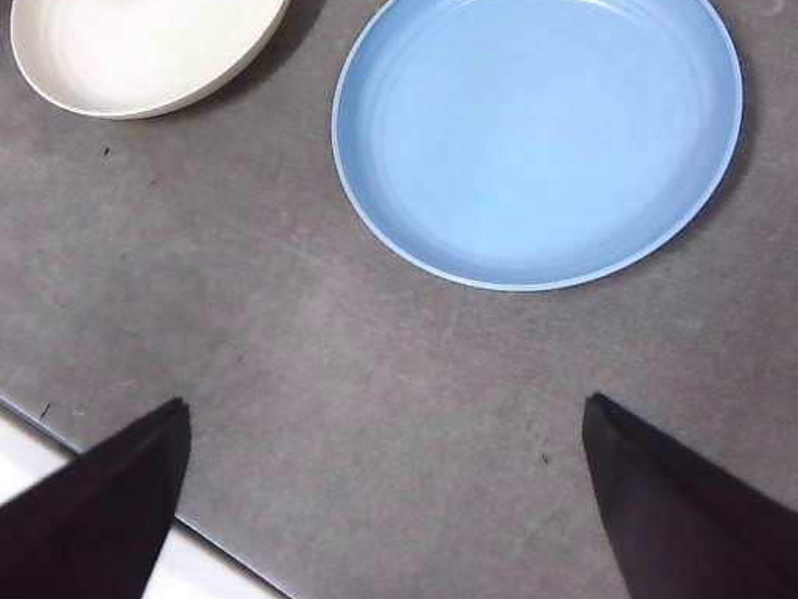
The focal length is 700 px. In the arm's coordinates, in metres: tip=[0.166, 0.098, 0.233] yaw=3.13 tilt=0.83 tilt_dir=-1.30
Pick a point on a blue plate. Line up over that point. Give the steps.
Blue plate: at (538, 103)
Where the gripper would land: (525, 506)
Gap right in the image ≈ 0.023 m
Gap up in the image ≈ 0.199 m
Image right, in the arm's axes = (cos(yaw), sin(yaw)) = (cos(3.13), sin(3.13)) = (-1.000, 0.012)
Image up, in the arm's axes = (-sin(yaw), cos(yaw)) = (-0.012, -1.000)
Move = gap right * image right + gap up * image up = 0.023 * (-1.000, 0.012) + 0.199 * (-0.012, -1.000) = (-0.025, -0.199) m
Goal = tip + move = (0.166, 0.098) + (-0.025, -0.199) = (0.141, -0.101) m
Distance to move = sqrt((-0.025)^2 + (-0.199)^2) = 0.201 m
Lined up before moving (within 0.02 m)? 0.201 >= 0.02, so no
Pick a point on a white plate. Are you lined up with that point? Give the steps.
White plate: at (147, 2)
Where the gripper would land: (525, 506)
Gap right in the image ≈ -0.221 m
Gap up in the image ≈ 0.312 m
Image right, in the arm's axes = (cos(yaw), sin(yaw)) = (cos(3.13), sin(3.13)) = (-1.000, 0.012)
Image up, in the arm's axes = (-sin(yaw), cos(yaw)) = (-0.012, -1.000)
Move = gap right * image right + gap up * image up = -0.221 * (-1.000, 0.012) + 0.312 * (-0.012, -1.000) = (0.217, -0.315) m
Goal = tip + move = (0.166, 0.098) + (0.217, -0.315) = (0.383, -0.217) m
Distance to move = sqrt(0.217^2 + (-0.315)^2) = 0.383 m
Lined up (within 0.02 m)? 0.383 >= 0.02, so no
